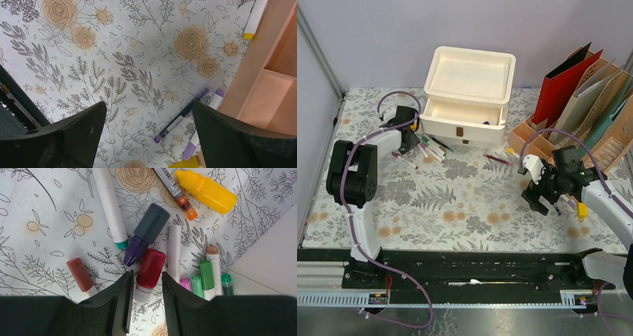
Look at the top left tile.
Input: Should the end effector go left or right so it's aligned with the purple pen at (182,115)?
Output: Right
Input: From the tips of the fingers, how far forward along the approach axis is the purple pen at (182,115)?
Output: Roughly 0.027 m
